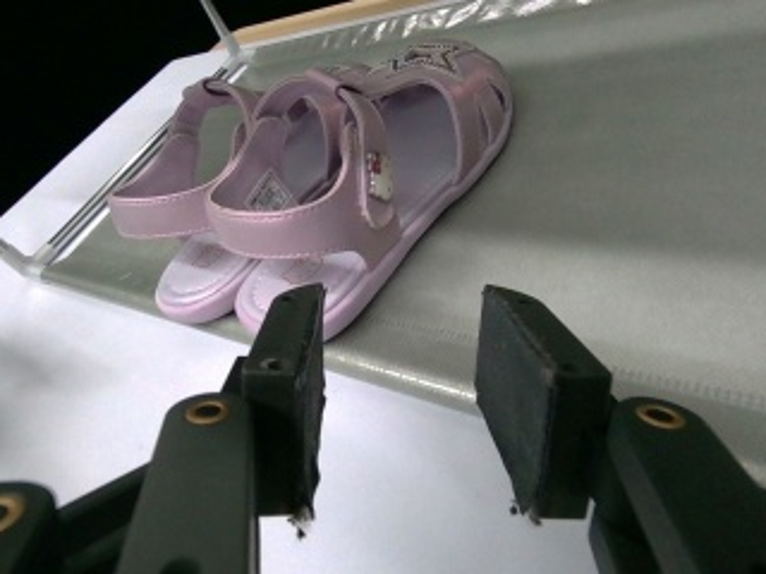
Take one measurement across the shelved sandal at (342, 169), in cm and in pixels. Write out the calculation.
Physical size ≈ 8.2 cm
Edge pixels: (263, 99), (417, 235)
Size in pixels = √((417 − 263)² + (235 − 99)²) = 205 px
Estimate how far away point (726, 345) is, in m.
0.138
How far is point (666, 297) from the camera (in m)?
0.154
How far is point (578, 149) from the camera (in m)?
0.210
